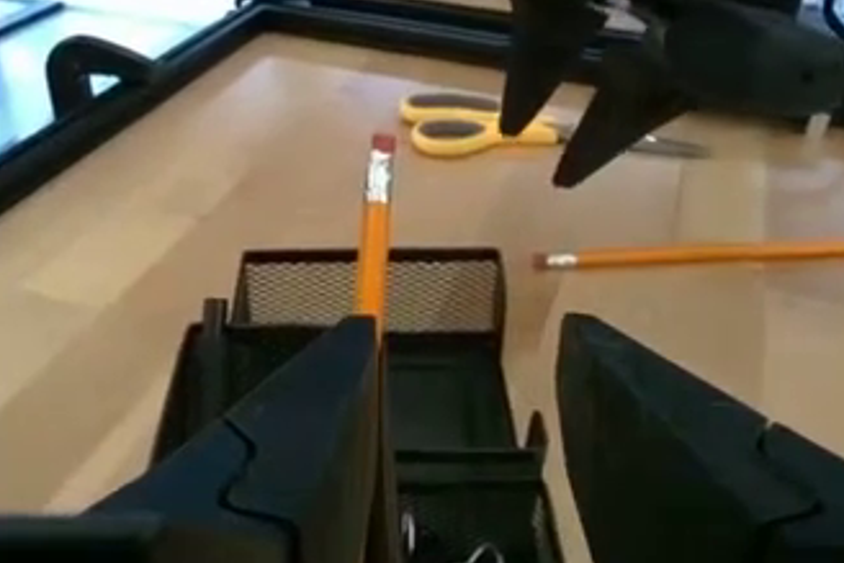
The lateral move that lines the hand up with the orange pencil at <374, 232> is 14 millimetres left.
The organizer at <441, 294> is located 243 millimetres from the end effector's fingertips.
